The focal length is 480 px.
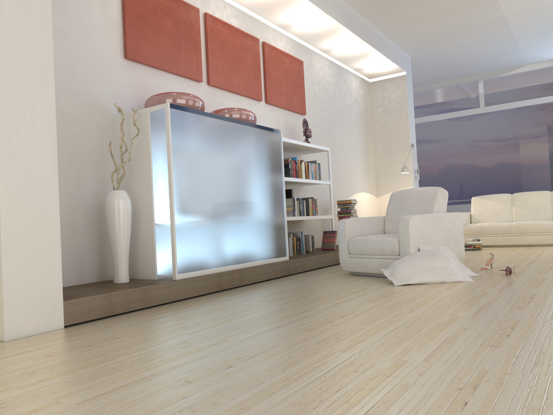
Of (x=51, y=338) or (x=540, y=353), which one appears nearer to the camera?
(x=540, y=353)

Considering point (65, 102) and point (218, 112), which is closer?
point (65, 102)

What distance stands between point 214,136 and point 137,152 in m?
0.68

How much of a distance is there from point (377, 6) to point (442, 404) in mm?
6530

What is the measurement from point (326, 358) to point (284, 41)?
554cm

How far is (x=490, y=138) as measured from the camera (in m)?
15.9

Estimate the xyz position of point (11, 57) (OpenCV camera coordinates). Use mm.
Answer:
(-1508, -851, 2729)

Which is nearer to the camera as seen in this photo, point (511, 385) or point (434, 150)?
point (511, 385)

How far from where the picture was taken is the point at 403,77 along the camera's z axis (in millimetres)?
8912

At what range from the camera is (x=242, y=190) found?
4529mm

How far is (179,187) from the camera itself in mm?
3832

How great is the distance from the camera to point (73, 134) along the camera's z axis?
3832 millimetres

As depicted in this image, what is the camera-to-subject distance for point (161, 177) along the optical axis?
383 cm

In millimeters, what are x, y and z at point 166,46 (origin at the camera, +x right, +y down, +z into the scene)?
(-1077, -1573, 4702)

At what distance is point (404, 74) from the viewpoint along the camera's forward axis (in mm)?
8905

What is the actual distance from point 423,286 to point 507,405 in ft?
8.15

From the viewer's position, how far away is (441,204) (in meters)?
4.77

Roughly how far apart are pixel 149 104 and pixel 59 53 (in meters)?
0.78

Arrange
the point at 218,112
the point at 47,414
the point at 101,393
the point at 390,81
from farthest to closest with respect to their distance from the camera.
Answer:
the point at 390,81
the point at 218,112
the point at 101,393
the point at 47,414

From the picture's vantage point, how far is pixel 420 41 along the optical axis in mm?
8355

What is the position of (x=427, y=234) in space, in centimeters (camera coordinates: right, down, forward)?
(137, 24, 437)

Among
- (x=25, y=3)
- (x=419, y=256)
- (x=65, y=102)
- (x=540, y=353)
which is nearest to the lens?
(x=540, y=353)

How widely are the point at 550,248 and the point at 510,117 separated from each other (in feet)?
34.9
